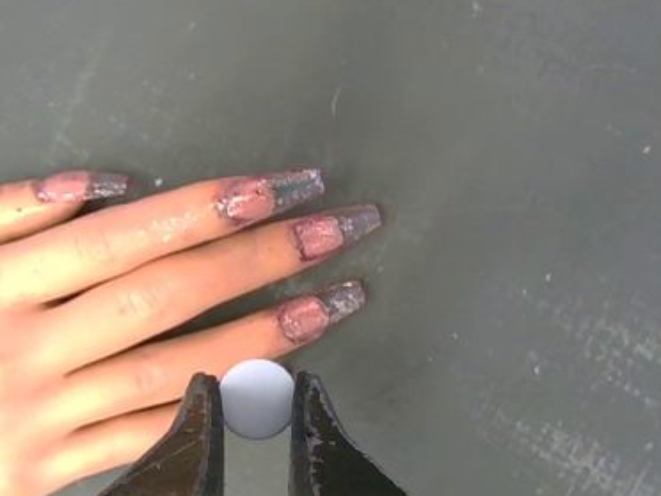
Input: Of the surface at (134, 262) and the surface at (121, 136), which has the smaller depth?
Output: The surface at (134, 262)
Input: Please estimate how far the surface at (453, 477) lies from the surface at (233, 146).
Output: 10.8 centimeters
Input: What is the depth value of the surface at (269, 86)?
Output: 19.2 centimeters
